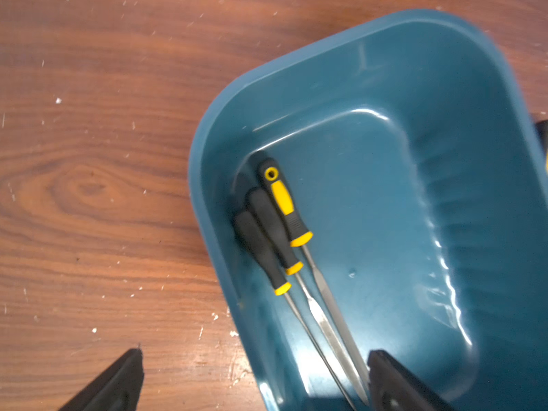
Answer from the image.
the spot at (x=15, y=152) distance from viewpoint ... 0.15 m
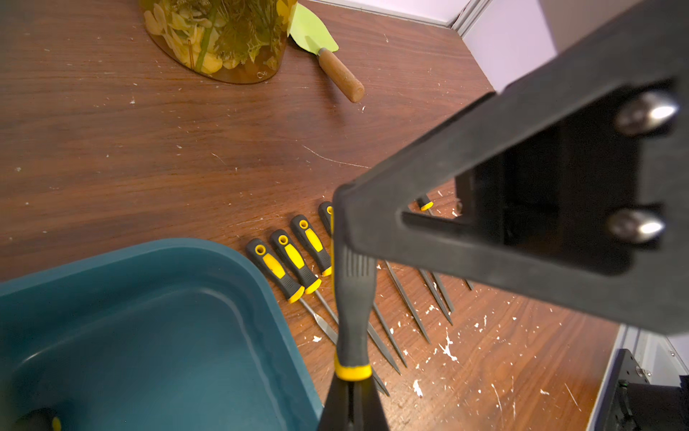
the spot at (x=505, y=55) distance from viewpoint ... 0.62 m
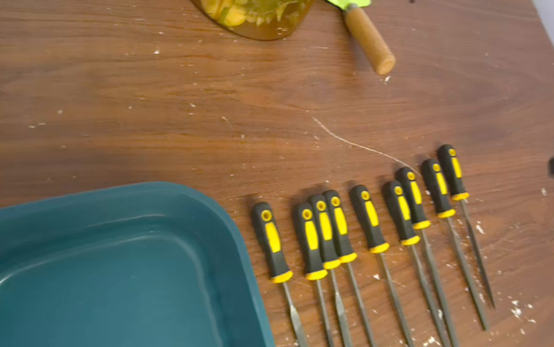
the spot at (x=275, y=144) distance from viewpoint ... 0.31 m
